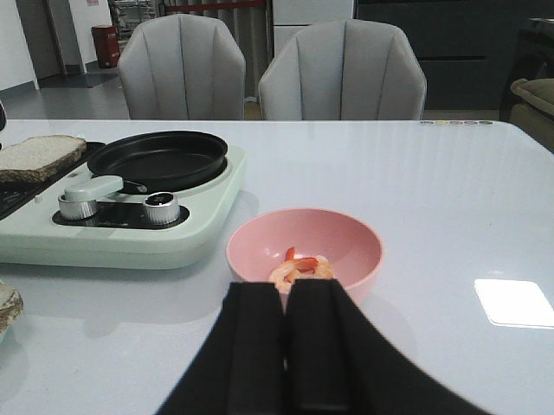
(1) From this vantage point, how far off is point 96,227? I need it in inches.
Solution: 15.5
(2) Looking at this photo, what's the depth of point 95,306? I need it in inches.
Solution: 15.2
(3) Can you tell how far point 124,71 is from the camera? I need it in inches.
Solution: 63.5
(4) How far is point 320,73 from me, looking through this camera? I need it in inches.
Solution: 50.8
(5) What is the Euclidean distance between point 124,71 and point 77,363? I need it in inches.
Solution: 58.1
